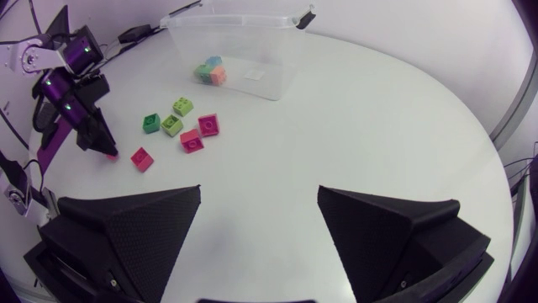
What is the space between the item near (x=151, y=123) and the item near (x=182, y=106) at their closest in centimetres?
3.6

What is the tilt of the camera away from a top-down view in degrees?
34

